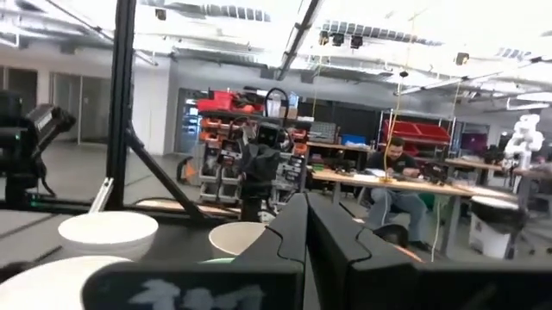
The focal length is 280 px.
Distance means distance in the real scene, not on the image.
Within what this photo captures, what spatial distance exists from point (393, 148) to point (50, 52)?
527.4 cm

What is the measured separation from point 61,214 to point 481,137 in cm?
529.7

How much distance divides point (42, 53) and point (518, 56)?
7.32 metres

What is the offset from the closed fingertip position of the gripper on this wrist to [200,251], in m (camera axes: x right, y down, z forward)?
(-0.172, 0.180, 0.479)

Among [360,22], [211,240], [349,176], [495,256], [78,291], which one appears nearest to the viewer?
[78,291]

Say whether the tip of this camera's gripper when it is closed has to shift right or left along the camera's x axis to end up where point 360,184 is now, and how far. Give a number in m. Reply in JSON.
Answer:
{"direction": "right", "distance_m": 0.695}

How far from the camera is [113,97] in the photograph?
0.69 metres

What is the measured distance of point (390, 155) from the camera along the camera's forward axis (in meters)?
3.01

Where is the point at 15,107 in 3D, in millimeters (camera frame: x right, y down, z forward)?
(-626, -119, 665)

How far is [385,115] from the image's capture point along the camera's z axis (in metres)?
4.62

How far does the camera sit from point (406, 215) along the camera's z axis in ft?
10.39

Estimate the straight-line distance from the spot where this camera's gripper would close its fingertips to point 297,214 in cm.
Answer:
2.6

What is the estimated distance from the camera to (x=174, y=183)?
0.74 m

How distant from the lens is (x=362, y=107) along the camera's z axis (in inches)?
182.12

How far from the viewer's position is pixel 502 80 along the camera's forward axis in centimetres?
466.9

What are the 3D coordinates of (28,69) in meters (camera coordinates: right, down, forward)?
(-3.921, -1.380, 4.368)

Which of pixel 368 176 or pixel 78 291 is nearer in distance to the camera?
pixel 78 291

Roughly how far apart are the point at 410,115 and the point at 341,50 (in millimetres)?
1608

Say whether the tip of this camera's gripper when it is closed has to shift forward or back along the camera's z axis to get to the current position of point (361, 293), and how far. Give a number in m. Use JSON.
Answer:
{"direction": "back", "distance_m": 0.056}

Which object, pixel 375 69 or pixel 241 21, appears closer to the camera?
pixel 241 21

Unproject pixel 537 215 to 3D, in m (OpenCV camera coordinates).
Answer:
(2.976, 0.673, 3.170)

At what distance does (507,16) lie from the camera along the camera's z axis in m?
3.47

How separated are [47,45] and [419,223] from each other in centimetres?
588.0

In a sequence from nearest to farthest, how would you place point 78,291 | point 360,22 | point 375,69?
point 78,291 < point 360,22 < point 375,69

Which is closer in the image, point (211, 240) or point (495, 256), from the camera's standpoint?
point (211, 240)

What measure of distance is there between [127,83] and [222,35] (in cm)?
421.2

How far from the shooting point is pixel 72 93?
4.45m
